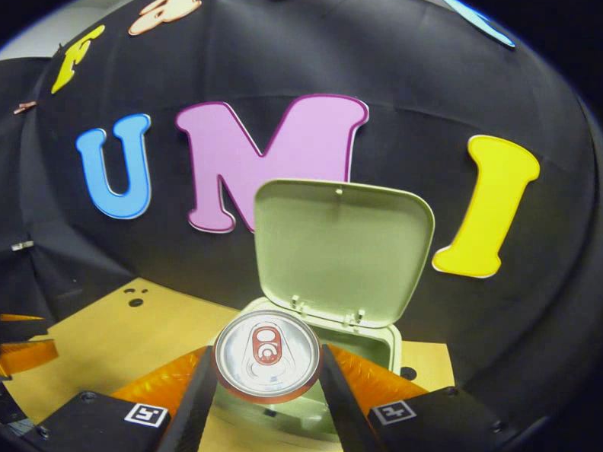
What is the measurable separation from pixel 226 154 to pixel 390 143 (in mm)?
276

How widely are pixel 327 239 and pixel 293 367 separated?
0.166m

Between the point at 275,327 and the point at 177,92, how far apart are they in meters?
0.500

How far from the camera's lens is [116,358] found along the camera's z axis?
380 millimetres

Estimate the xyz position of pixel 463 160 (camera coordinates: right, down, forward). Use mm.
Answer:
(255, -120, 307)

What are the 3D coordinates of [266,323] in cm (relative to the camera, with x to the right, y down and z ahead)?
(-1.8, 6.0, 12.4)

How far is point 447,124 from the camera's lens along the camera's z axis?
0.293 m

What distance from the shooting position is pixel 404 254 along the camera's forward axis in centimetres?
22.7

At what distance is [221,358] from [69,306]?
1.031 m

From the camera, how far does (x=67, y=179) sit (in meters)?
0.505

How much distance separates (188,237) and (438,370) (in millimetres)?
718

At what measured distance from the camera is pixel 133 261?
649 mm

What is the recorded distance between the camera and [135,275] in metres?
0.725

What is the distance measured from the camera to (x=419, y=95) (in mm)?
288

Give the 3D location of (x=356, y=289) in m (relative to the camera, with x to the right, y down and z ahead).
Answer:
(0.065, 0.081, 0.268)

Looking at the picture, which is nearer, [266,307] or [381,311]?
[381,311]

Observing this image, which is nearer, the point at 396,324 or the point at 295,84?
the point at 295,84

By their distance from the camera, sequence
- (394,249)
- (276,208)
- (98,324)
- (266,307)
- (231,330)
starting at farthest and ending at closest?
(98,324), (266,307), (276,208), (394,249), (231,330)

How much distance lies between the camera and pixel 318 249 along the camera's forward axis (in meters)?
0.264

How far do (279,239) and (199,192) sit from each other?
26.5 centimetres

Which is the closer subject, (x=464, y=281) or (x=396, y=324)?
(x=464, y=281)

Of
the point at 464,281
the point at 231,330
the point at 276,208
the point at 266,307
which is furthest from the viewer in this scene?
the point at 464,281

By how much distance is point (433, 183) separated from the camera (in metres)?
0.339
